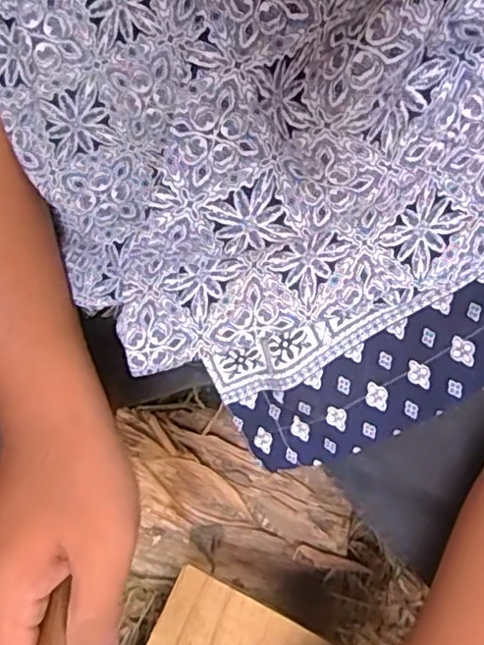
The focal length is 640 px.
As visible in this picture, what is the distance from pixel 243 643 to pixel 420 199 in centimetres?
30.5

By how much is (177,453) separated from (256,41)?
0.361 m

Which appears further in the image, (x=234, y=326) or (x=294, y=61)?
(x=234, y=326)

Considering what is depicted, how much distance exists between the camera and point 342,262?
0.265 m

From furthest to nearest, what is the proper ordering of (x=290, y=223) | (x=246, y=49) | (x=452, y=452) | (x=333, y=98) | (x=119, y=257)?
(x=452, y=452)
(x=119, y=257)
(x=290, y=223)
(x=246, y=49)
(x=333, y=98)

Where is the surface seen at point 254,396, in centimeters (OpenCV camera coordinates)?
(0.7, 3.8, 33.9)

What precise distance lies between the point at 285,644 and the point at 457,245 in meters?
0.284

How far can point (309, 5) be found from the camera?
0.624 ft

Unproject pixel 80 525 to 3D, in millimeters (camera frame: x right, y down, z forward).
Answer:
(-67, 85, 274)

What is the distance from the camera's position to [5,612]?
0.901 feet

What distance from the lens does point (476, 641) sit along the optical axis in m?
0.245

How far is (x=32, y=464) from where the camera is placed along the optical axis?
0.903ft

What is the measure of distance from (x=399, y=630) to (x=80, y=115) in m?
0.407

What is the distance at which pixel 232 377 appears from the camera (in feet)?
1.107

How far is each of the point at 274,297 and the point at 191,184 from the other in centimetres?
6.4

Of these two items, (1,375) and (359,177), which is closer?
(359,177)

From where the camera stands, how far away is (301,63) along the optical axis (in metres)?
0.196

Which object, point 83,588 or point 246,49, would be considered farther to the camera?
point 83,588

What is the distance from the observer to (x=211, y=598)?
422mm

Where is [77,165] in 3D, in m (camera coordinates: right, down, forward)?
(-0.070, -0.068, 0.273)

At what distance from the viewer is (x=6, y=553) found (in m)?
0.273

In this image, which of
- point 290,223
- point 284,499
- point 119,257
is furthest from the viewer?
point 284,499

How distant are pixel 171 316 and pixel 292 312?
0.172 ft
